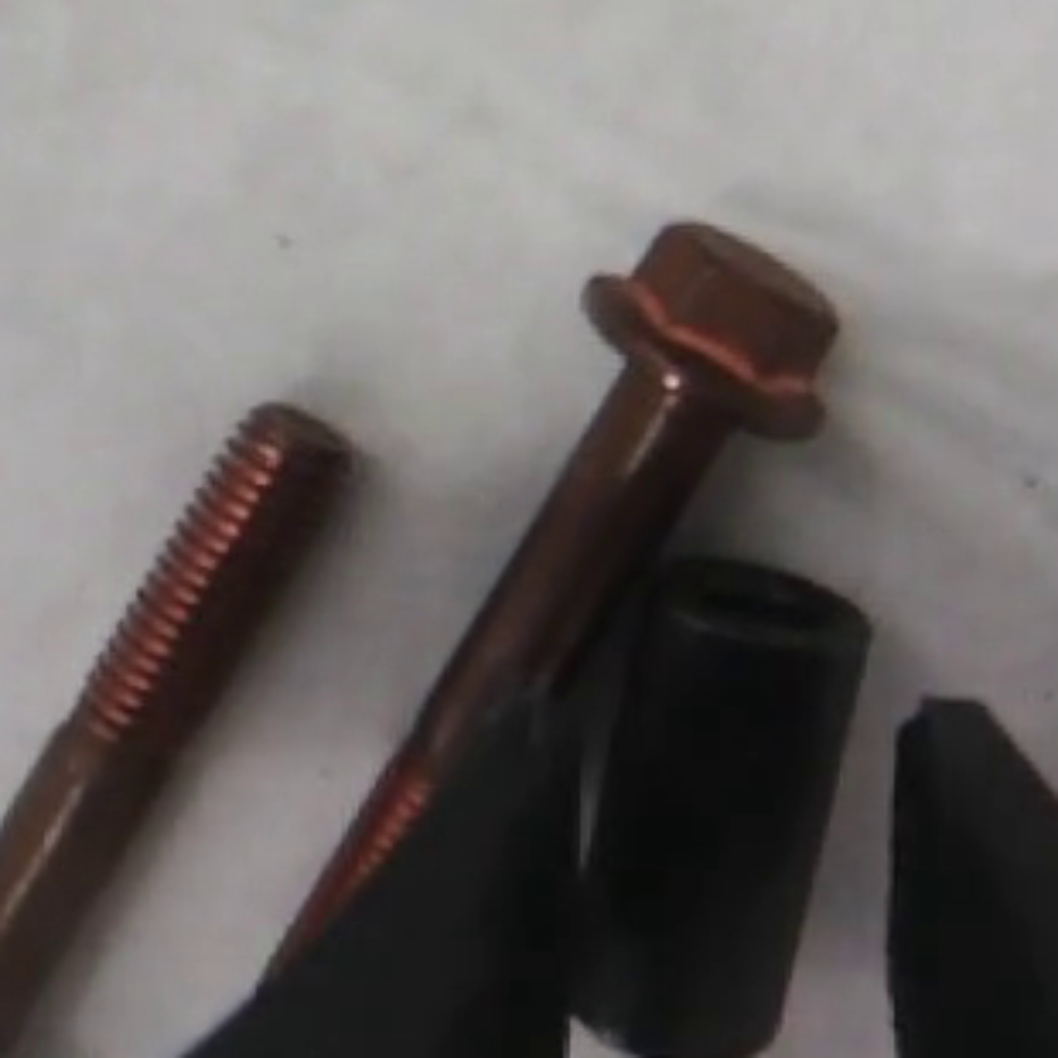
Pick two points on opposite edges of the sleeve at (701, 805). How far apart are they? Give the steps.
Actual span ≈ 3.6 cm
Endpoints: (640, 1056), (760, 569)
Apparent span = √((760 − 640)² + (1056 − 569)²) = 502 px
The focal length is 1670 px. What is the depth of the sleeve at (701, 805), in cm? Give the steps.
Distance from the camera = focal length × actual span ÷ apparent span = 1670 × 3.6 ÷ 502 = 12.0 cm
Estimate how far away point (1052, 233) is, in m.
0.131
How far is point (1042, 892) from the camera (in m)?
0.091
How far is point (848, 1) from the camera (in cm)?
12.8
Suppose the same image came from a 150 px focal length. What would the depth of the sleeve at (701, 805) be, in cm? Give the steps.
Distance from the camera = focal length × actual span ÷ apparent span = 150 × 3.6 ÷ 502 = 1.1 cm
